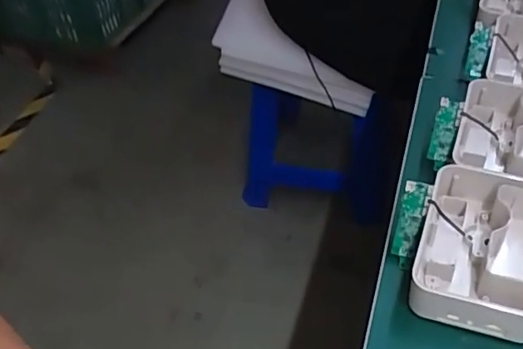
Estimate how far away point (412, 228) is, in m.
0.453
